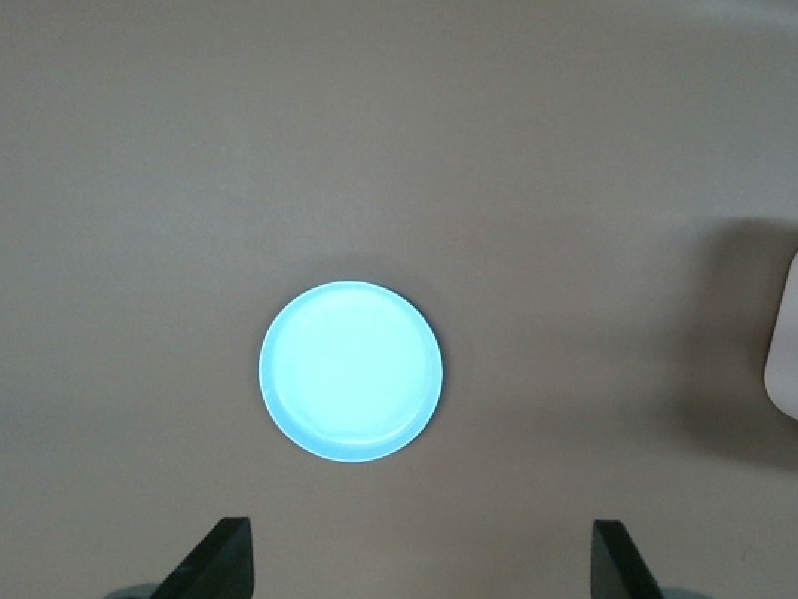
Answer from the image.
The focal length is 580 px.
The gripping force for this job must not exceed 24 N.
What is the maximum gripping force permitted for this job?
The maximum permitted gripping force is 24 N.

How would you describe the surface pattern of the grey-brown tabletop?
Plain, with no bold pattern.

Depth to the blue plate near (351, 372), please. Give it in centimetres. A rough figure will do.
60

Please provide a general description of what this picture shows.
The picture shows a round, light blue, plate-like object on a plain grey-brown surface, with a pale object partly visible at the right edge and two dark gripper fingers at the bottom.

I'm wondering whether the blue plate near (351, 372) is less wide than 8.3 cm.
No

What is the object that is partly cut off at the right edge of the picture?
It is a pale, whitish object with a rounded corner, only part of which is visible.

